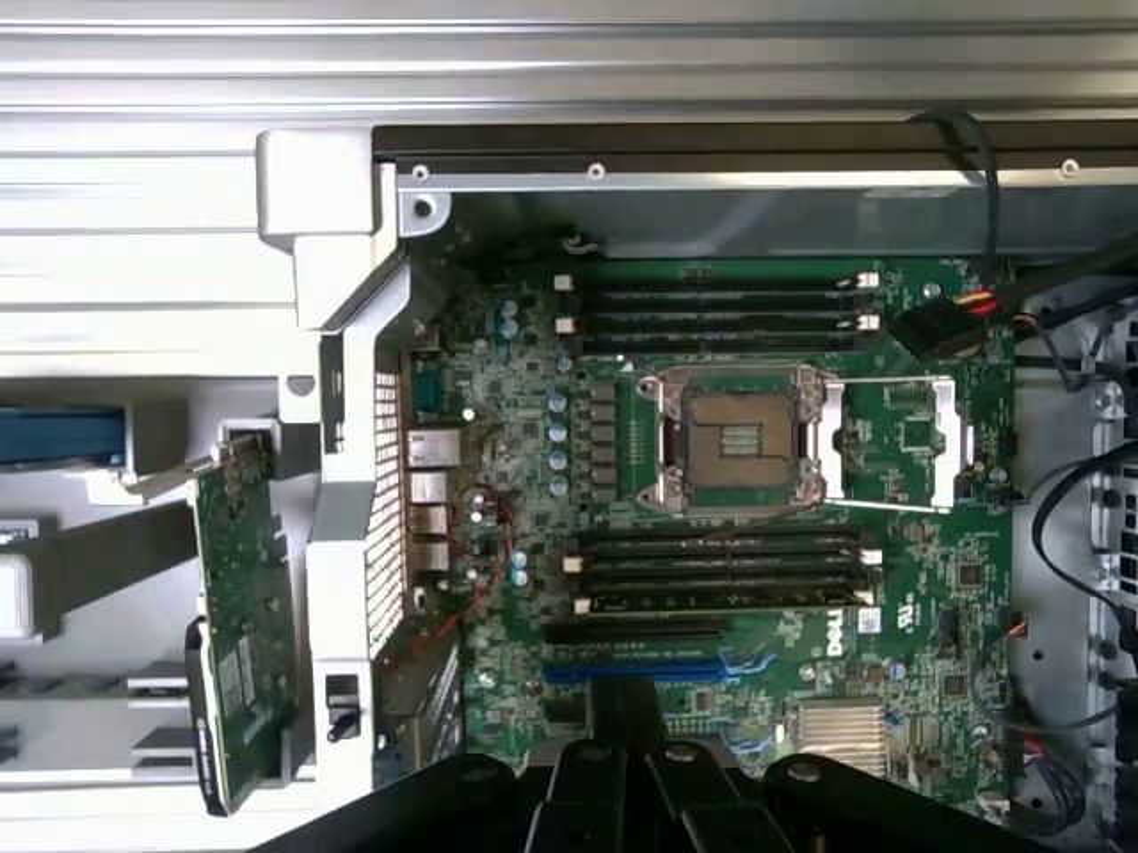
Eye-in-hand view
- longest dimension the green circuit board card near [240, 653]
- 15.5 cm
